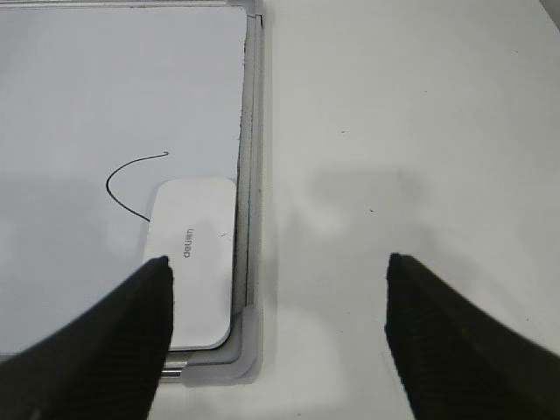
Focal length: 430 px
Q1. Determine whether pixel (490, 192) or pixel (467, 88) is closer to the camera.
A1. pixel (490, 192)

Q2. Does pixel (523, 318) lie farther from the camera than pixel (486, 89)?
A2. no

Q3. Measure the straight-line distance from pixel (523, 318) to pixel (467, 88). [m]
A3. 0.251

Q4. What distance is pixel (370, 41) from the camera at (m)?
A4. 0.512

